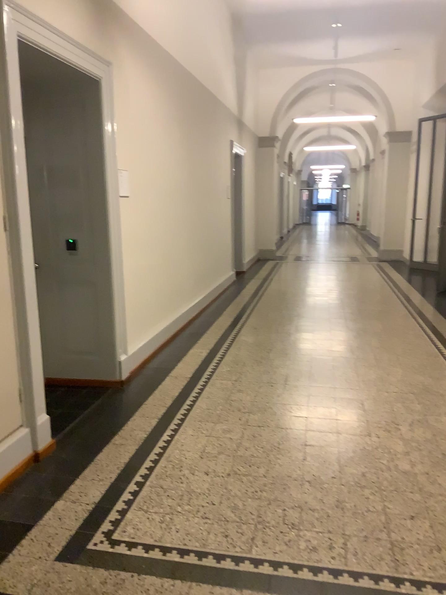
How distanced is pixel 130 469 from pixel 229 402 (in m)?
1.11

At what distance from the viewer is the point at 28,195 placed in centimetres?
385

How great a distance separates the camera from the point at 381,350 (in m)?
4.83

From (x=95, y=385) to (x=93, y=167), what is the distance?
1.72m

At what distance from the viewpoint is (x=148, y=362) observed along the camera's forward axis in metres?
4.59

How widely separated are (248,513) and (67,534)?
84 cm

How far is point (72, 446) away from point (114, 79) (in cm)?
270

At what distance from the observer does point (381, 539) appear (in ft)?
7.17

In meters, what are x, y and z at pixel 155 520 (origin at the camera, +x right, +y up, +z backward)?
(-0.31, -1.08, -2.32)

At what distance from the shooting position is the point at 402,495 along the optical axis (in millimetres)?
2514

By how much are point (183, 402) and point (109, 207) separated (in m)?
1.58

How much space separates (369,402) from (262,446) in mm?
1071

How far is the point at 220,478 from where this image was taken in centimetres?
267

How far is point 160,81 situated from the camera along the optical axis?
489cm

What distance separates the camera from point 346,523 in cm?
230

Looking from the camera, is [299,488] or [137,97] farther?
[137,97]

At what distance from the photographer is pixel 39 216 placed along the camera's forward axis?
12.8ft

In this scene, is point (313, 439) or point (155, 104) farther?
point (155, 104)

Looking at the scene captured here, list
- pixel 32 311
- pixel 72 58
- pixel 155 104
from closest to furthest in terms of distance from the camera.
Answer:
pixel 32 311 < pixel 72 58 < pixel 155 104

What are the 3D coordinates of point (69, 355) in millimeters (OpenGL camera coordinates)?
(-1254, -532, -4062)

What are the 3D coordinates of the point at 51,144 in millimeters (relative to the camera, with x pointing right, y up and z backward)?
(-1304, 1119, -3764)

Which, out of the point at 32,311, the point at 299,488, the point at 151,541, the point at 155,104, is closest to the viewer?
the point at 151,541

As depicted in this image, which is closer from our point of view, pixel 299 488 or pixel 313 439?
pixel 299 488
